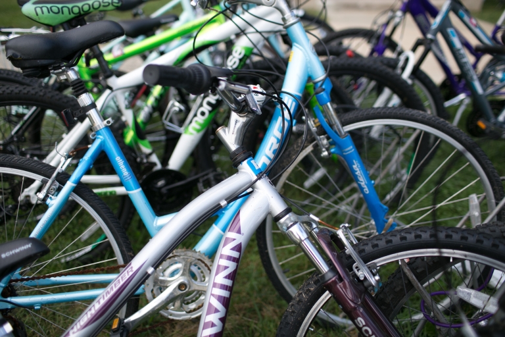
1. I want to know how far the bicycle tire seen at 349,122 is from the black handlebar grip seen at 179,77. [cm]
approx. 51 cm
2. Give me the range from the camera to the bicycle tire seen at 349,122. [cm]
approx. 116 cm
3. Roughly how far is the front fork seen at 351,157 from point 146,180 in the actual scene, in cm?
approx. 60 cm
